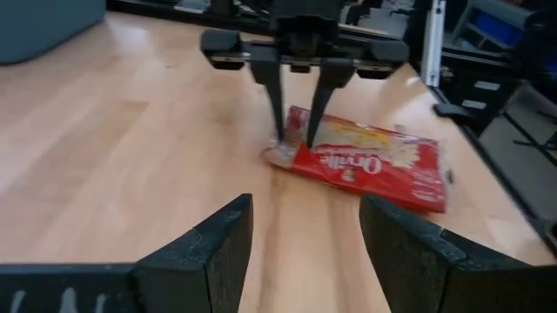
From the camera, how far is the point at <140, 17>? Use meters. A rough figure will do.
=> ~0.50 m
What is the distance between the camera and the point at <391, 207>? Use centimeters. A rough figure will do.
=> ~9 cm
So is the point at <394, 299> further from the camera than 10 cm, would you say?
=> no
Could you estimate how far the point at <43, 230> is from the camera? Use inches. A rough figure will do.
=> ~7 in
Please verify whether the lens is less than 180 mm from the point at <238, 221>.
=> yes
